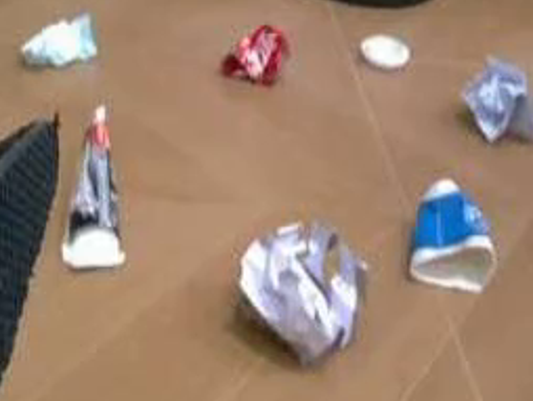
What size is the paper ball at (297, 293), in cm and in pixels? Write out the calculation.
Real span: about 12.1 cm
Edge pixels: (265, 326), (346, 245)
Span in the image = sqrt((346 - 265)^2 + (326 - 245)^2) = 115 px
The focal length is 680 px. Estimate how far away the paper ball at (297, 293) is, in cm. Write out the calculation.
Distance = focal length * real span / span in the image = 680 * 12.1 / 115 = 71.5 cm
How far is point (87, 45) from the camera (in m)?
1.20
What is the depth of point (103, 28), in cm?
131.5
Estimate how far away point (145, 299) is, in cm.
80.6
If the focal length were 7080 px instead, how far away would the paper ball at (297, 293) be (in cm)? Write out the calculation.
Distance = focal length * real span / span in the image = 7080 * 12.1 / 115 = 744.9 cm
